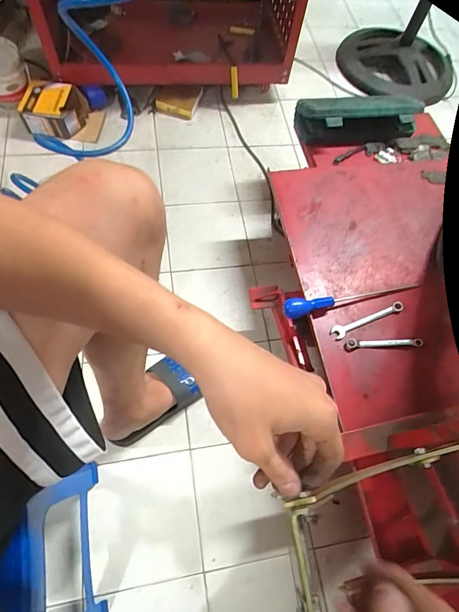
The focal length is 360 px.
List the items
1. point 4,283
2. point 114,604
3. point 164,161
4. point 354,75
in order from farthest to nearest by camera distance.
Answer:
point 354,75 > point 164,161 > point 114,604 > point 4,283

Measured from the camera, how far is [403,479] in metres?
0.56

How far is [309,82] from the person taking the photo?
1066mm

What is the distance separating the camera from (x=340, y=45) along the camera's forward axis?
45.66 inches

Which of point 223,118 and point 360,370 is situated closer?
point 360,370

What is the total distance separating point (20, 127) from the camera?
99.7 cm

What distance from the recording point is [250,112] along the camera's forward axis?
104.3 cm

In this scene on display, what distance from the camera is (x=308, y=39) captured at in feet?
3.68

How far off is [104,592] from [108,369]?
0.39 m

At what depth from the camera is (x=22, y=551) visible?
0.41m

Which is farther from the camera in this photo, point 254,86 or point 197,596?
point 254,86

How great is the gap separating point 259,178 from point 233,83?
0.29m

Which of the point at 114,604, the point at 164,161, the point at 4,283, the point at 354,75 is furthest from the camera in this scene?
the point at 354,75

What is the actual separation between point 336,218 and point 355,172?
135 mm

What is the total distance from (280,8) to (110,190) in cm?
96.8

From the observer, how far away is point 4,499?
0.33 meters

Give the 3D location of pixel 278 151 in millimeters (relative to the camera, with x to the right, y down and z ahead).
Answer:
(137, -435, 1025)

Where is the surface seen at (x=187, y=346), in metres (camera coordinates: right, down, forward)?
(-0.026, 0.025, 0.225)

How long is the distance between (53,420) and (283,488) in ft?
0.78

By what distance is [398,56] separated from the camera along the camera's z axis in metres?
1.09

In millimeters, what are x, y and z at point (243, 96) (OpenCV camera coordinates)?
(41, -597, 1036)

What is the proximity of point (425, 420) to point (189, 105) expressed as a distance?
0.93 metres

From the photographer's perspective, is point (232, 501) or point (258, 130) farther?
point (258, 130)
